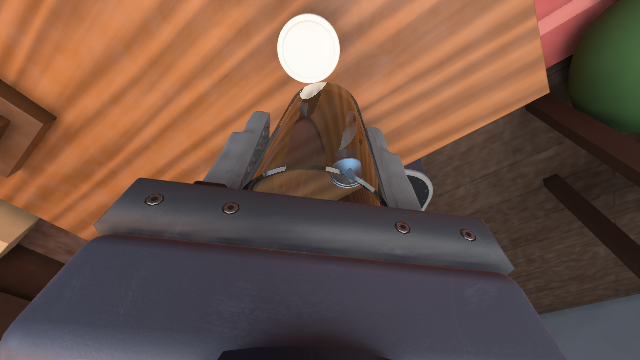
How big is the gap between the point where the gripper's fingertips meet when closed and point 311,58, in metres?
0.17

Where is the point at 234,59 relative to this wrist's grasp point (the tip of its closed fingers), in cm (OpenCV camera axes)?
(-12.8, -15.4, 22.1)

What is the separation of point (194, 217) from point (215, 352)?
0.111 ft

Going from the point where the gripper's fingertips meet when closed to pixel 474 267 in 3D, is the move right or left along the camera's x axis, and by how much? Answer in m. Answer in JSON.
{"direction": "right", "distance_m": 0.045}

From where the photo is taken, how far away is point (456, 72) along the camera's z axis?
1.270ft

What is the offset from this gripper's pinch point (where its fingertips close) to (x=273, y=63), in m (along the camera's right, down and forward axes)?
(-0.069, -0.149, 0.223)

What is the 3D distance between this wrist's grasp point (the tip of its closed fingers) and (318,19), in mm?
171

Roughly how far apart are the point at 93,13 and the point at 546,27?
1168 millimetres

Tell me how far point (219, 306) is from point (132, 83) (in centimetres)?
49.3

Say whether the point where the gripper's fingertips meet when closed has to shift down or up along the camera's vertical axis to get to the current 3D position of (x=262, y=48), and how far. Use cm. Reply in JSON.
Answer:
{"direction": "up", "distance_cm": 16.5}

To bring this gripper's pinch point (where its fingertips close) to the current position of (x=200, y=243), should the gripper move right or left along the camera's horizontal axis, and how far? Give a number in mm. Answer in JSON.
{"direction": "left", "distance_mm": 27}

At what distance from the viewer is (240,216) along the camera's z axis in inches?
2.72

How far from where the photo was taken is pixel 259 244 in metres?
0.06

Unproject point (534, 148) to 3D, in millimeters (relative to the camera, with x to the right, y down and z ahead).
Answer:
(962, -141, 1124)

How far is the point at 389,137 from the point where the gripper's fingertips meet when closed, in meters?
0.33

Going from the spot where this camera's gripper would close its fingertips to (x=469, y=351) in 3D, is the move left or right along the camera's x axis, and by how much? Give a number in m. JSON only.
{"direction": "right", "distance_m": 0.032}

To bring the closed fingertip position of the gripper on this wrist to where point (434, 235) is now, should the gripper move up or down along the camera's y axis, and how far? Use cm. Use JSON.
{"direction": "down", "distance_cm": 4.6}

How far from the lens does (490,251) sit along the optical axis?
2.86 inches

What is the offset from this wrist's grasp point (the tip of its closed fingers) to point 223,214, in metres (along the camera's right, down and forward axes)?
(-0.024, 0.039, -0.092)

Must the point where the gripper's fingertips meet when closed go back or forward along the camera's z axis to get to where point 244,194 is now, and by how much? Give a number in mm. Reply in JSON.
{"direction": "back", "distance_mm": 85}
